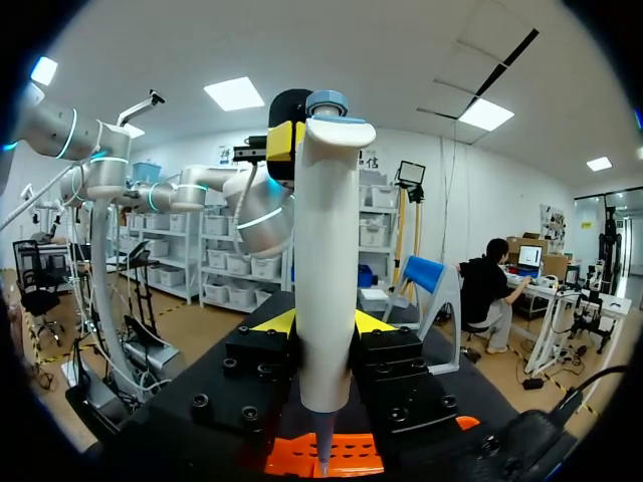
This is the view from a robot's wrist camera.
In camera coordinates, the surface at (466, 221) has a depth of 261 centimetres.
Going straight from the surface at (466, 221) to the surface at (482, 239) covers 42 centimetres.
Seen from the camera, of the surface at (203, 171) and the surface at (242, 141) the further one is the surface at (242, 141).
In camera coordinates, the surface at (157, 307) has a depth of 197 centimetres.
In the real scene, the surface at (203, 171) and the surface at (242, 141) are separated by 257 centimetres, point to point.
